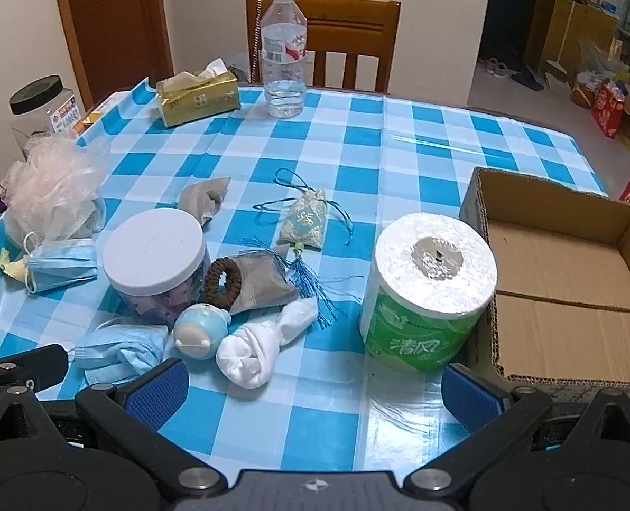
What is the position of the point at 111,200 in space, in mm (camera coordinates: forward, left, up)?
(477, 274, 77)

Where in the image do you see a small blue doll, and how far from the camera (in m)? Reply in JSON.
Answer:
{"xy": [201, 330], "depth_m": 0.302}

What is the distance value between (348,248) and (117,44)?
85.01 inches

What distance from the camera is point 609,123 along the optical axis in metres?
2.249

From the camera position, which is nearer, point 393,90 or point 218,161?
point 218,161

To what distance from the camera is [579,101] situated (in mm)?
2651

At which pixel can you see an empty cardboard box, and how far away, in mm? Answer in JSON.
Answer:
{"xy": [573, 292], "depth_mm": 366}

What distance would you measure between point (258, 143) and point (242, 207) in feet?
0.474

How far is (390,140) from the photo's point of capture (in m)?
0.570

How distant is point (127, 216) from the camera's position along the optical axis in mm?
454

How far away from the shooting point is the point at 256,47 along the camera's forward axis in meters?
0.909

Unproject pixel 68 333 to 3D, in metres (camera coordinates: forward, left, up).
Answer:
(0.339, 0.251, -0.077)

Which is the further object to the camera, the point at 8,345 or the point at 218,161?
the point at 218,161

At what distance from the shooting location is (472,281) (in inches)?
10.59

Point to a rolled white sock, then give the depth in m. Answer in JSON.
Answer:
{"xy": [261, 342], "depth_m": 0.305}

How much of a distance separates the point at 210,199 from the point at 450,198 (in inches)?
11.76

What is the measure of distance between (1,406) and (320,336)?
29.4 centimetres

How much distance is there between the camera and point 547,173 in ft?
1.769

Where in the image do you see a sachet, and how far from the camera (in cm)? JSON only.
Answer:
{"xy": [306, 223], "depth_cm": 41.8}

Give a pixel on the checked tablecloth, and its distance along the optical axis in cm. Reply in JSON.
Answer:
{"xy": [409, 149], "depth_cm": 55.7}

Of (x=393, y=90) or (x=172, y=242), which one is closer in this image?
(x=172, y=242)

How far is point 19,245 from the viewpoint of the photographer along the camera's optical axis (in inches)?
14.86

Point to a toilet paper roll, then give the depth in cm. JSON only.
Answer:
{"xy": [428, 292], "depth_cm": 26.2}
